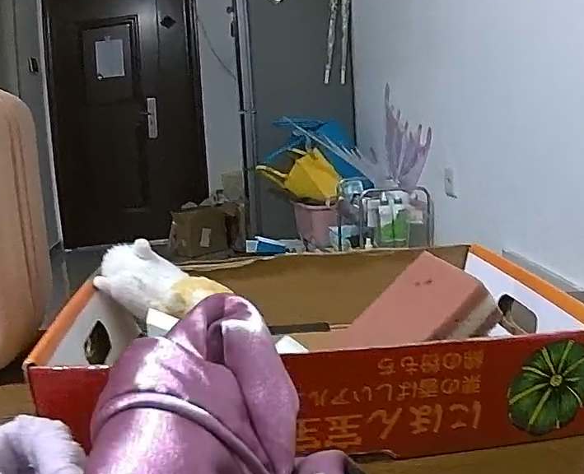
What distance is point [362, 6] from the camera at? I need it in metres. The depth is 2.738 metres.
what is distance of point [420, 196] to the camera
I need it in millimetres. About 2053 millimetres from the camera.
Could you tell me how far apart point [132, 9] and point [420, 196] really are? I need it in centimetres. That's roughly 334.5 centimetres.
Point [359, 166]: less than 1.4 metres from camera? No
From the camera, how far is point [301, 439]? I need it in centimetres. It's 31.4 centimetres away.
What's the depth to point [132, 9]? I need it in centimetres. Around 446.3 centimetres.
